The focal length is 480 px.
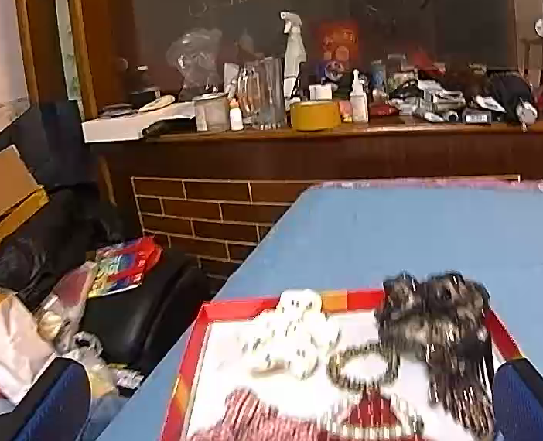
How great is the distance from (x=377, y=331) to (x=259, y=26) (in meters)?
0.961

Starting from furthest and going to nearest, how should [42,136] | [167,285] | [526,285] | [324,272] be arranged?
1. [42,136]
2. [167,285]
3. [324,272]
4. [526,285]

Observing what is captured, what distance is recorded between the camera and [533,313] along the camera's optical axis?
41.3 cm

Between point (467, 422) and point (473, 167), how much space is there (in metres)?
0.712

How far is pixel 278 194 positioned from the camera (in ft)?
3.521

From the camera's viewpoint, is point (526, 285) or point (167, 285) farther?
point (167, 285)

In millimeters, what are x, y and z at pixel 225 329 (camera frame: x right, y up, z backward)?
(-44, -103, -444)

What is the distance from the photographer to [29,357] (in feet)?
2.560

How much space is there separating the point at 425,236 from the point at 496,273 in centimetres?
12.8

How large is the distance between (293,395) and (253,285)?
21.1 cm

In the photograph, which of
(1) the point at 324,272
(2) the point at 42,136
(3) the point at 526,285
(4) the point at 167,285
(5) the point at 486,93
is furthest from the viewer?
(2) the point at 42,136

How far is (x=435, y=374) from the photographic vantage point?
32.6 cm

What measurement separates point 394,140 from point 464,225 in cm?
34.9

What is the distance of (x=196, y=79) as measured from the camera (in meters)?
1.287

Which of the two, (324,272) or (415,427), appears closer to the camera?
(415,427)

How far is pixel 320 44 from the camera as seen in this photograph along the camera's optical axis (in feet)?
3.631

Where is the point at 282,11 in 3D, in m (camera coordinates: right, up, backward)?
(0.024, 0.521, -1.112)

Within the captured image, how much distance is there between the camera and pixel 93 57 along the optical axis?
1.239 meters

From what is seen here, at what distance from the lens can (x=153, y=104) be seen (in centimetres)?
124.7

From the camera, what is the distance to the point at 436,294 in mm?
380

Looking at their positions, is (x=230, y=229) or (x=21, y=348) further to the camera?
(x=230, y=229)

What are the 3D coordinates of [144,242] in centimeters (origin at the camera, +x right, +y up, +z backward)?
(-31.7, -5.4, -115.8)

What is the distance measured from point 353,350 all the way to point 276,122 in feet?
2.400
